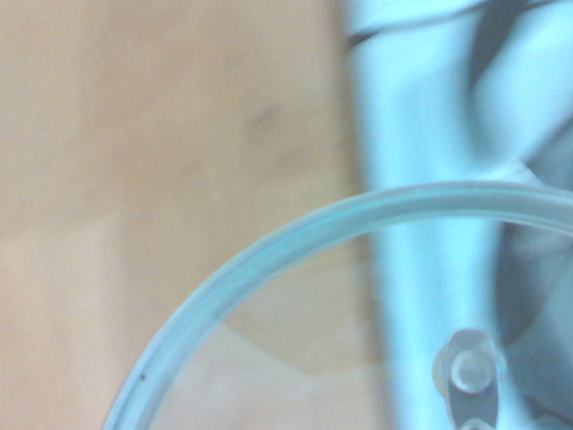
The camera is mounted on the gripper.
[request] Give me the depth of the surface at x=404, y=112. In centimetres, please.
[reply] Around 32.3 cm.
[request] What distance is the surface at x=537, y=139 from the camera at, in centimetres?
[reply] I'd say 31.8 cm.
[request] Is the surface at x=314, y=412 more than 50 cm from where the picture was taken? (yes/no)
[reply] No
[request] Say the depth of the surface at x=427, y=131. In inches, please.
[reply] 12.6 in from the camera.
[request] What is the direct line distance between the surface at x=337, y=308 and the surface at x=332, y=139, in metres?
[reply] Close to 0.070 m.
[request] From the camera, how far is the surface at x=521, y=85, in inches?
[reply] I'd say 12.7 in.
